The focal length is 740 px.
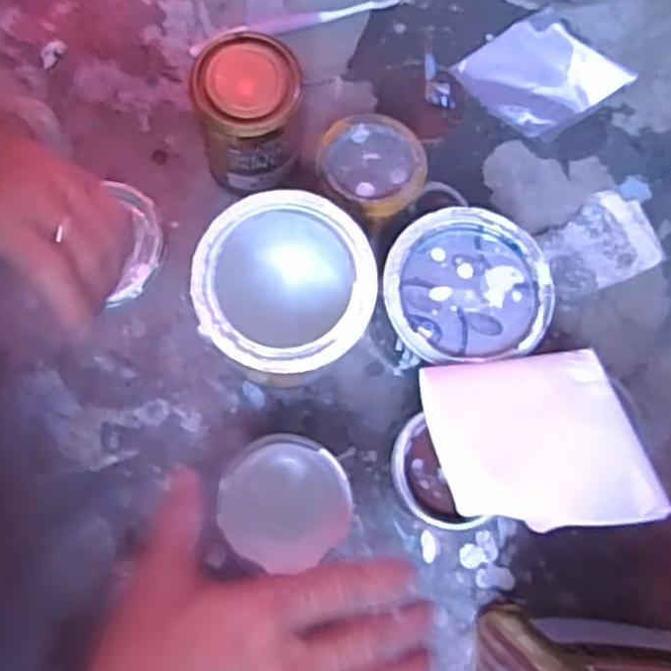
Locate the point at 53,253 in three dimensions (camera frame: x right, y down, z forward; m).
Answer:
(-0.148, -0.043, 0.378)

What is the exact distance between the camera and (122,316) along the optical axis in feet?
1.827

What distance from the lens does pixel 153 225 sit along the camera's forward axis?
0.564 m

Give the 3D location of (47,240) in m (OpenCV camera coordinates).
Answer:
(-0.151, -0.050, 0.376)

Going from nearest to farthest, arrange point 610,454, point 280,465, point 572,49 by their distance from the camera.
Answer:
point 610,454
point 280,465
point 572,49

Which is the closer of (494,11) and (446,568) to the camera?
(446,568)

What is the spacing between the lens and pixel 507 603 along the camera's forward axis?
0.544 metres

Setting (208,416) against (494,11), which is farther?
(494,11)

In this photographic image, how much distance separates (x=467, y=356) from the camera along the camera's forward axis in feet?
1.477

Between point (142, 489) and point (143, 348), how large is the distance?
99 millimetres

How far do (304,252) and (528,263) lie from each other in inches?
6.79

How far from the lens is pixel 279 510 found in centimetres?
52.9

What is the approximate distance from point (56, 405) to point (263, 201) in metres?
0.233

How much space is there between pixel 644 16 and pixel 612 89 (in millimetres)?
90

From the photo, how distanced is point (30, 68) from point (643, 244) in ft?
1.689

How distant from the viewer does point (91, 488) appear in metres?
0.539

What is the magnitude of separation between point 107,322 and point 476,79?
1.172 ft

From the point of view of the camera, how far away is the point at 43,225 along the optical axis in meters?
0.374

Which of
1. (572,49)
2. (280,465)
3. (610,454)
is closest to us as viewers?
(610,454)

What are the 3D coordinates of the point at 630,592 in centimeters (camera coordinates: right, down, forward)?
(19.6, 16.7, 55.3)

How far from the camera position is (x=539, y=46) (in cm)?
60.1

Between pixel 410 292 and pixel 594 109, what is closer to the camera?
pixel 410 292

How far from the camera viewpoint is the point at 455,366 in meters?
0.442
